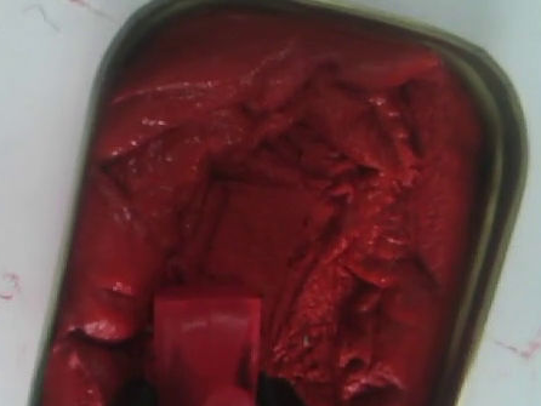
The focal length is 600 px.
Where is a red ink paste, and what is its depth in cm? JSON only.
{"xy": [289, 158], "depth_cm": 12.7}
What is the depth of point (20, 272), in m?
0.140
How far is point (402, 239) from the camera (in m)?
0.129
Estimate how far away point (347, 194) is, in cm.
12.7
